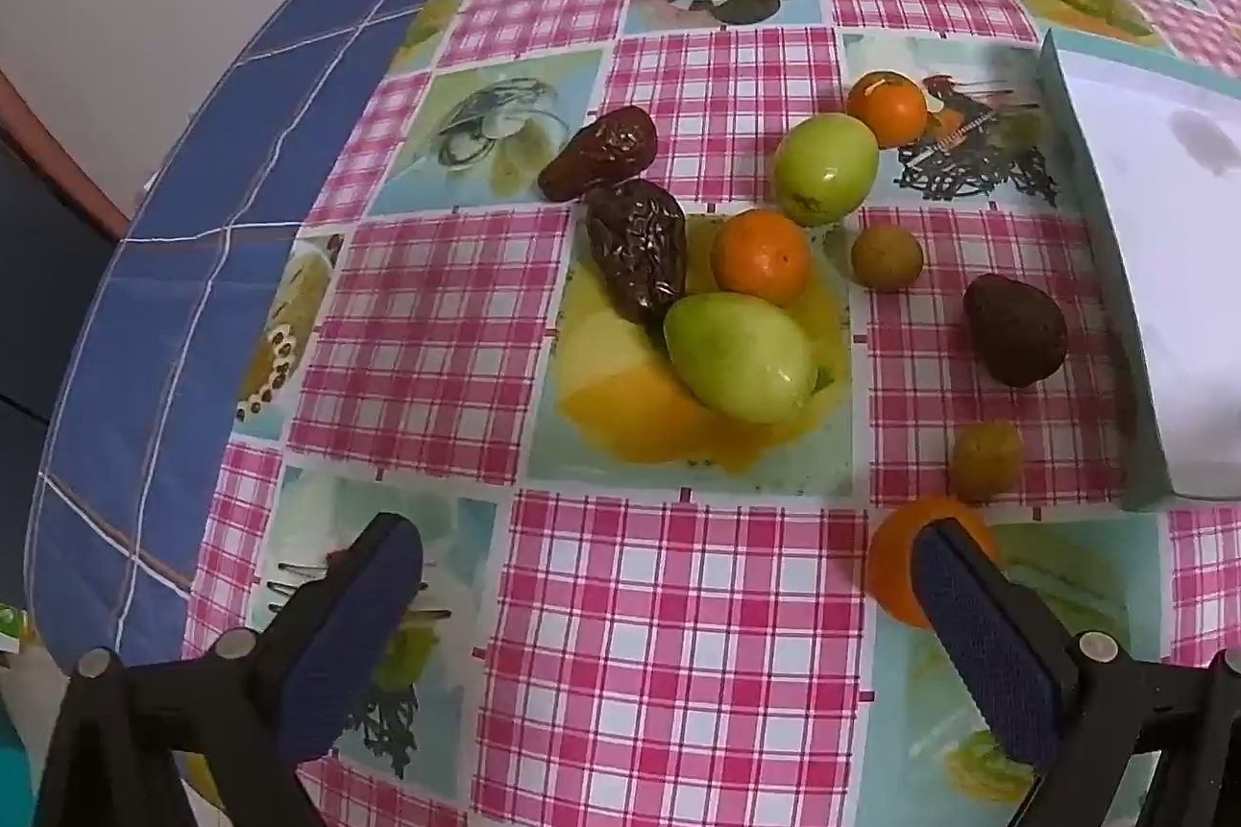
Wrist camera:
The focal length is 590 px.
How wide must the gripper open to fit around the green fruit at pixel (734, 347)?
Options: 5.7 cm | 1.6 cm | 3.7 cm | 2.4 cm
3.7 cm
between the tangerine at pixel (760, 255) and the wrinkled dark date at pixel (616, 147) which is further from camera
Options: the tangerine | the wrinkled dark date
the wrinkled dark date
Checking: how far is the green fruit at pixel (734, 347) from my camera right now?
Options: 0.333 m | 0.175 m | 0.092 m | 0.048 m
0.175 m
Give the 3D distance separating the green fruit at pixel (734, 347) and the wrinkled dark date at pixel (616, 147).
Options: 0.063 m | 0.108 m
0.108 m
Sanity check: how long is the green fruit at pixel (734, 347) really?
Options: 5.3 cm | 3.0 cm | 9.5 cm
5.3 cm
